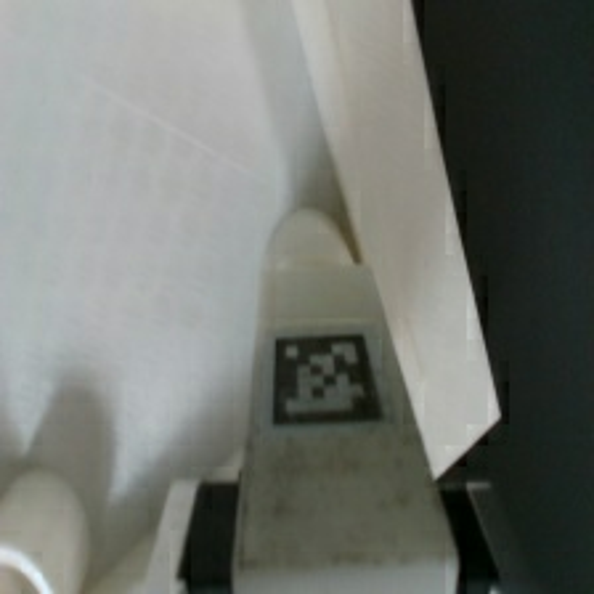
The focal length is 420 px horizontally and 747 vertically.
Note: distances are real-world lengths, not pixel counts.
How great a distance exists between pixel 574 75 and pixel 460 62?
0.042 metres

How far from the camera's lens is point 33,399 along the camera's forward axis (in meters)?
0.152

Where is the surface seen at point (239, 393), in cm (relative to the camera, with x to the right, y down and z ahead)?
(-2.3, 2.1, 15.6)

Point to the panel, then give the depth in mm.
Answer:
[133, 239], 144 mm

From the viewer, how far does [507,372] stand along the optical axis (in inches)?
6.50

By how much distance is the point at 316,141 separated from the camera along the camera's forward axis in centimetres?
14.2

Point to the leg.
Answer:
[324, 346]

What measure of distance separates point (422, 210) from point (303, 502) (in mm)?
77

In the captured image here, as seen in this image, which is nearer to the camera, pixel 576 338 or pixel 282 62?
pixel 282 62

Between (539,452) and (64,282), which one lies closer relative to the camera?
(64,282)

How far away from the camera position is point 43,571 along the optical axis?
0.138 meters

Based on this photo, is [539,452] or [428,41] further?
[539,452]

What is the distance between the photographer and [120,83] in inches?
5.30

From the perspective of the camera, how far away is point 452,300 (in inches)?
5.05

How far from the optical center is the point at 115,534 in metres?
0.164

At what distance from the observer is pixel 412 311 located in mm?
128

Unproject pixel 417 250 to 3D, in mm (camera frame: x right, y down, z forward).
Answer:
(35, -7, 125)

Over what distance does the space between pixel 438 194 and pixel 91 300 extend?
0.117 metres

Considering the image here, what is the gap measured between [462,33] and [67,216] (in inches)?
5.38
